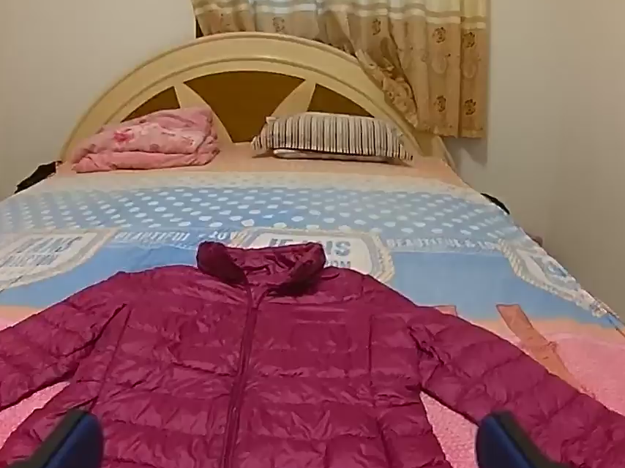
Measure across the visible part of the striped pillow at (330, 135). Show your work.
Actual span ≈ 57.1 cm
Edges: (259, 132), (403, 139)
Span in pixels = √((403 - 259)² + (139 - 132)²) = 144 px
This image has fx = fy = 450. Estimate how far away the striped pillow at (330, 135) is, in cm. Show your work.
Distance = focal length × actual span / span in pixels = 450 × 57.1 / 144 = 178.4 cm
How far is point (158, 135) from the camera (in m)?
1.640
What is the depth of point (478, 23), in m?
1.676
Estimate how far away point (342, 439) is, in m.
0.403
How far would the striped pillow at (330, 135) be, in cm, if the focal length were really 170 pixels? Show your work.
Distance = focal length × actual span / span in pixels = 170 × 57.1 / 144 = 67.4 cm
